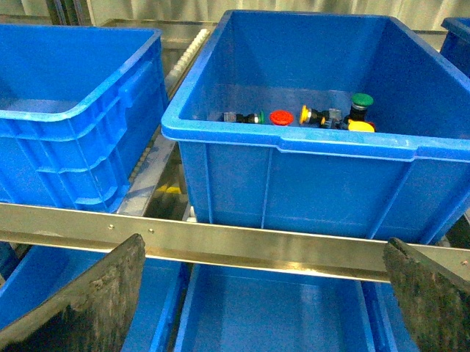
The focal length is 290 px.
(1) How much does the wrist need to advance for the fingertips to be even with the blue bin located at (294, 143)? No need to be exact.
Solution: The approach depth from the fingertips to the blue bin located at (294, 143) is about 0.17 metres.
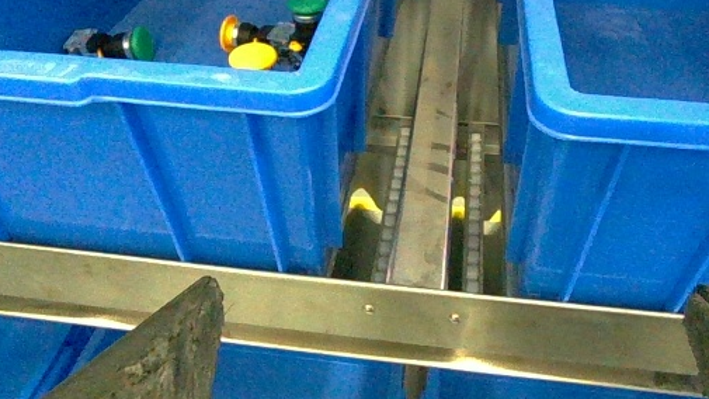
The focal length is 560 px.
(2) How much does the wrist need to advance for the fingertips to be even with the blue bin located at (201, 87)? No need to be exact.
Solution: The approach depth from the fingertips to the blue bin located at (201, 87) is about 0.17 metres.
